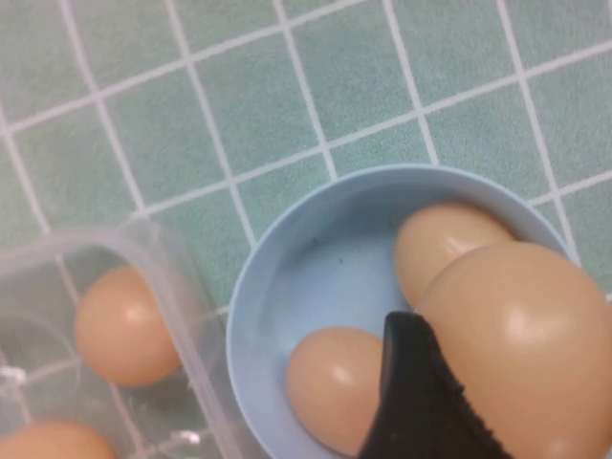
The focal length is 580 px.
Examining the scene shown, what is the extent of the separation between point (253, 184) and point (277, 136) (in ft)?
0.075

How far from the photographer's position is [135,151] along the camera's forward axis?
252mm

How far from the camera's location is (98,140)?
25.3 cm

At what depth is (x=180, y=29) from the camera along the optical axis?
0.243 meters

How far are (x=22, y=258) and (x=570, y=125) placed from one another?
226mm

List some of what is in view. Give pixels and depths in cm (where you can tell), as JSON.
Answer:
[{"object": "egg", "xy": [515, 344]}, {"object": "bowl", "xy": [316, 278], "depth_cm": 24.9}]

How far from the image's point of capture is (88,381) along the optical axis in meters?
0.266

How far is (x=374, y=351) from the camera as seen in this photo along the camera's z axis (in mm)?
216

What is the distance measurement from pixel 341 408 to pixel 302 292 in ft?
0.189

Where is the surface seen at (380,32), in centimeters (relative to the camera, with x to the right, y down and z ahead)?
(2.9, -8.3, 23.7)

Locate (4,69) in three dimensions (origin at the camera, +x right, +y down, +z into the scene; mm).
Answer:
(-130, -71, 252)

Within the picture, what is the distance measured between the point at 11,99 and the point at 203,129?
3.32 inches

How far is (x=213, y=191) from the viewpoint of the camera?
25.2 cm

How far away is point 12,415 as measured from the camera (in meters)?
0.271

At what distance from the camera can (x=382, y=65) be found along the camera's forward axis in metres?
0.239
